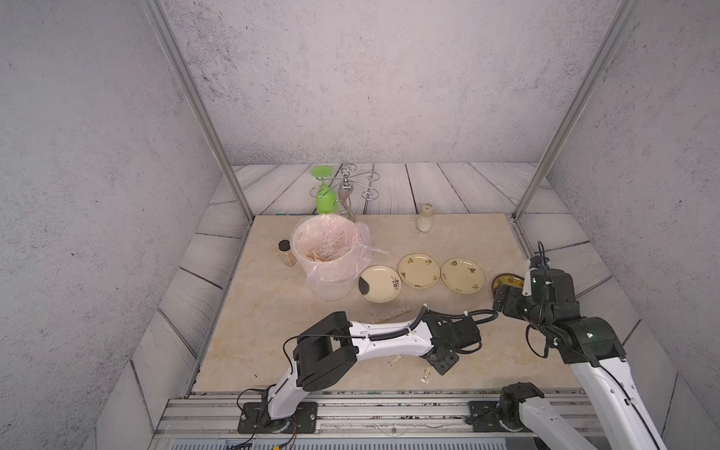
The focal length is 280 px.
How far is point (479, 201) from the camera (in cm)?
122.4
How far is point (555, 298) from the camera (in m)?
0.498
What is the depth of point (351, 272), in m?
0.832
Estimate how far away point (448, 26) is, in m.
0.759
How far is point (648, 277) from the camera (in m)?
0.691
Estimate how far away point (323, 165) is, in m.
1.096
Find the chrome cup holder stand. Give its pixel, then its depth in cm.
(347, 181), 92.5 cm
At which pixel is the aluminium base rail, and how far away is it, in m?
(360, 414), 0.759 m
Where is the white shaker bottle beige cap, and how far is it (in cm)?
(425, 224), 117.0 cm
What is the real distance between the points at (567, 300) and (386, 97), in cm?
74.1
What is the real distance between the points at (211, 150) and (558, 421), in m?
1.221
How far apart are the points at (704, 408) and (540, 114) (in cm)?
84.4
